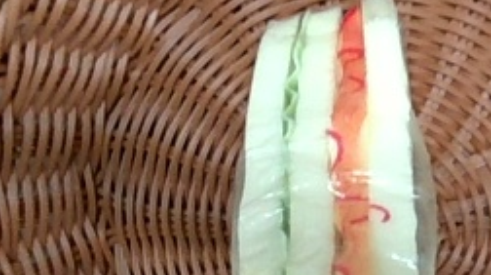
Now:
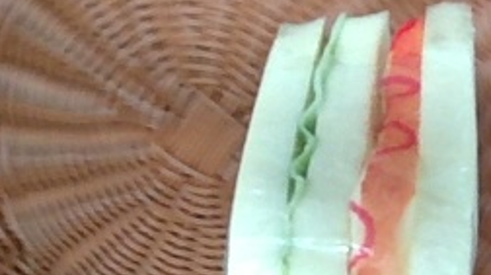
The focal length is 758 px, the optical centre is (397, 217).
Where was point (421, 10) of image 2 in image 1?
out of view
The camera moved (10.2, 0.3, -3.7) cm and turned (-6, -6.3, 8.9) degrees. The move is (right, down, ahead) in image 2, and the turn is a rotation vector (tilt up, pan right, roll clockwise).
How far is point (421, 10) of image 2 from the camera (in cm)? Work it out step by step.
Same point in image 1: out of view, so can't triangulate
Depth by eye ~ 29.3 cm
